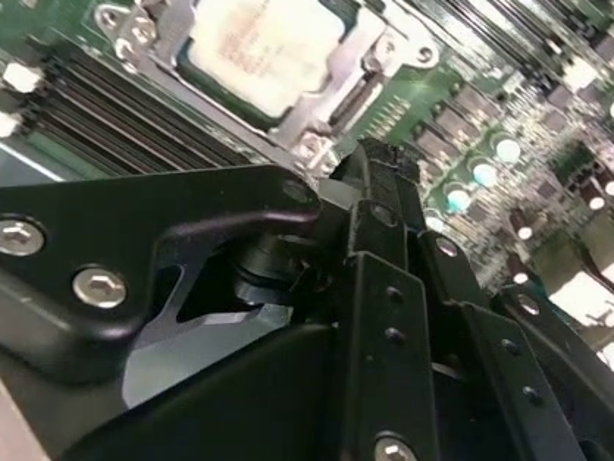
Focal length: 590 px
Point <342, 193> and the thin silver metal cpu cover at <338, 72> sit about 82 millimetres from each other.
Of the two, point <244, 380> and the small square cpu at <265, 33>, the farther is the small square cpu at <265, 33>.
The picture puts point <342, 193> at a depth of 129 millimetres.
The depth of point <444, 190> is 225 millimetres.
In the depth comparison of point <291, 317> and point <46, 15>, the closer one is point <291, 317>.
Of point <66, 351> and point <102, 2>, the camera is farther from point <102, 2>.
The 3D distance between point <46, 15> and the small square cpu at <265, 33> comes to 78 millimetres.
